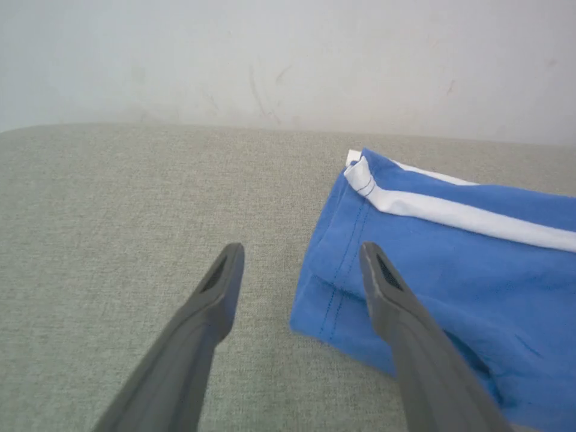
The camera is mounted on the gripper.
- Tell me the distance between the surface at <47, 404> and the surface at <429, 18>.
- 442 mm.
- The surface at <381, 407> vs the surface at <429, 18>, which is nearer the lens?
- The surface at <381, 407>.
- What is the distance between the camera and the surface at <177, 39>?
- 351 mm.
